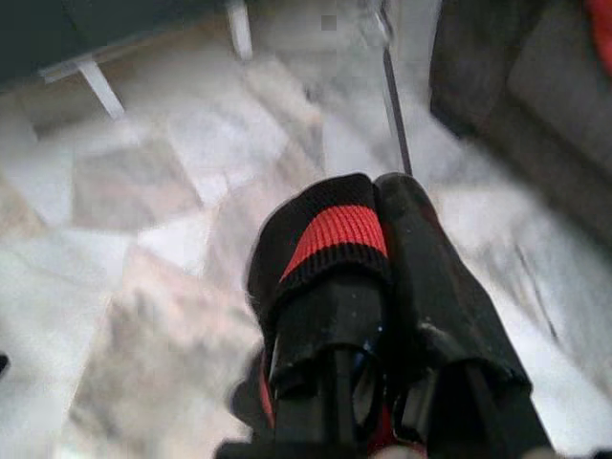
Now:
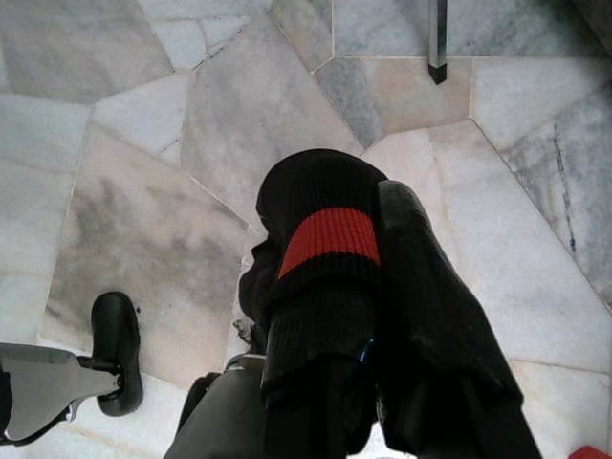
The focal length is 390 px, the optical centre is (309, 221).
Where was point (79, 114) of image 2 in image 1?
[124, 241]
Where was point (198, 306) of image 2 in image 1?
[214, 405]
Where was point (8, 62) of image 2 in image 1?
[74, 206]
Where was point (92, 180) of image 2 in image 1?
[127, 293]
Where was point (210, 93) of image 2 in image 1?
[231, 221]
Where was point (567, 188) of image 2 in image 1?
[536, 284]
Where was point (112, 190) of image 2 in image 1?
[144, 301]
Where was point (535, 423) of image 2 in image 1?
out of view
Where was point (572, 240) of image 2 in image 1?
[552, 328]
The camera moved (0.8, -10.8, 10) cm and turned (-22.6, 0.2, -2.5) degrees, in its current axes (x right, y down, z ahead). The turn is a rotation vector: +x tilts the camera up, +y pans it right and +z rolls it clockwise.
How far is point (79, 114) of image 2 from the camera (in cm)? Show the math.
In image 1: (124, 241)
Lens distortion: small
With the camera's turn undone = (124, 241) rotated by (22.6, -0.2, 2.5) degrees = (113, 73)
Parallax in y = 73 - 114 = -41 px
Pixels from centre = 73 - 221 = -148 px
Depth = (focal length * move down - pixels from centre * move ahead) / parallax = (390 * (-10.8) - (-148) * 10) / (-41) = (-4212 - (-1480)) / (-41) = -2732 / (-41) = 66.6 cm
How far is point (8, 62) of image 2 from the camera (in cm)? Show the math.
In image 1: (74, 206)
Lens distortion: small
With the camera's turn undone = (74, 206) rotated by (22.6, -0.2, 2.5) degrees = (51, 28)
Parallax in x = 51 - 8 = 43 px
Pixels from centre = 51 - 309 = -258 px
Depth = (focal length * move right - pixels from centre * move ahead) / parallax = (390 * 0.8 - (-258) * 10) / 43 = (312 - (-2580)) / 43 = 2892 / 43 = 67.3 cm
